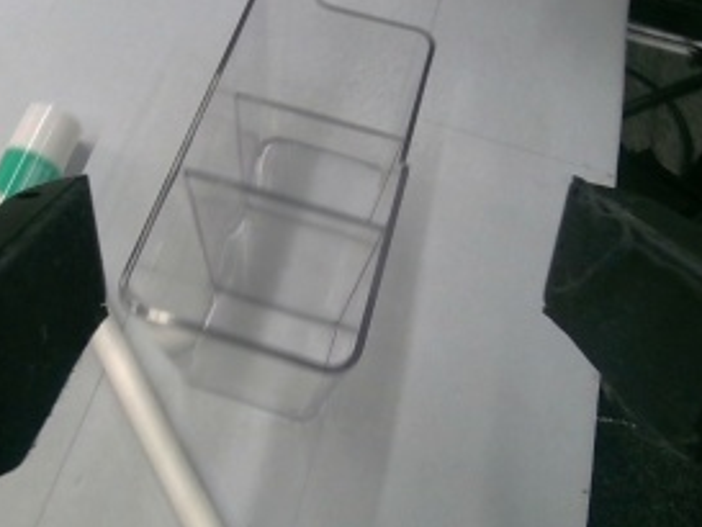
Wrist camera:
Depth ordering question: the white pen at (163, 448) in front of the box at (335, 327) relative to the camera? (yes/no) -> yes
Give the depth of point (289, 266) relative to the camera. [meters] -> ~0.247 meters
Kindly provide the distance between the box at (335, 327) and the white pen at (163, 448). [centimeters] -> ~8.5 centimeters
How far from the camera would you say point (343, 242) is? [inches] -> ~10.0 inches
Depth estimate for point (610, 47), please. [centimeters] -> ~32.4 centimeters
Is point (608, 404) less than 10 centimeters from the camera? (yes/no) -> no
